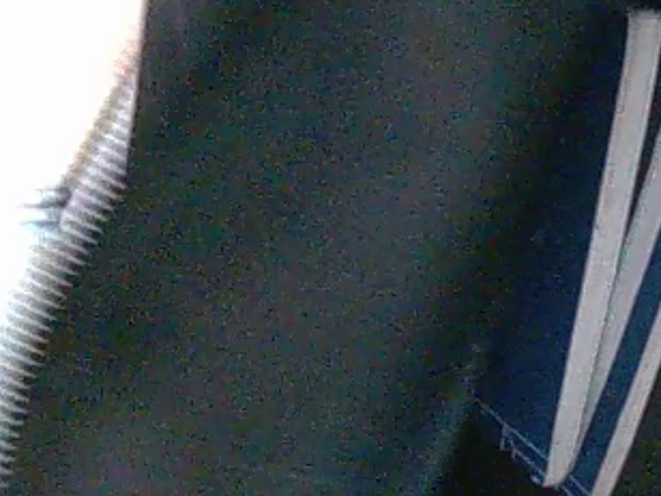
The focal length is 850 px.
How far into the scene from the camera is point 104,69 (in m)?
0.688

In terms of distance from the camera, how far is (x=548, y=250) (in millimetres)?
230

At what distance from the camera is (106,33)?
64.4 cm

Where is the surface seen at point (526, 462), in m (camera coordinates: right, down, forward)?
(0.059, 0.065, 0.246)

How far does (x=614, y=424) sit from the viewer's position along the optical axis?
0.746ft

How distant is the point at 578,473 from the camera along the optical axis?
24.0 cm

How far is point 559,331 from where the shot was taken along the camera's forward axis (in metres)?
0.227

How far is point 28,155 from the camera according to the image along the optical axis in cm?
79.6

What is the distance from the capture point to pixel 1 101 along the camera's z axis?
706 mm

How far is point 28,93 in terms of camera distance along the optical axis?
0.704 metres
